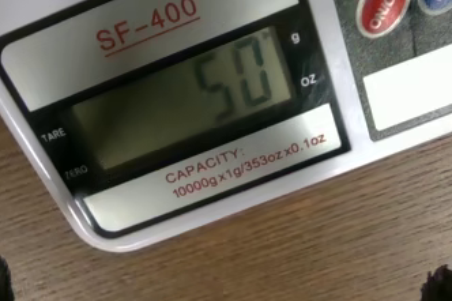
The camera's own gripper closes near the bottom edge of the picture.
required vertical TCP shift to the scale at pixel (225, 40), wrist frame - Up 0.05m.
distance camera to the scale - 0.10m.
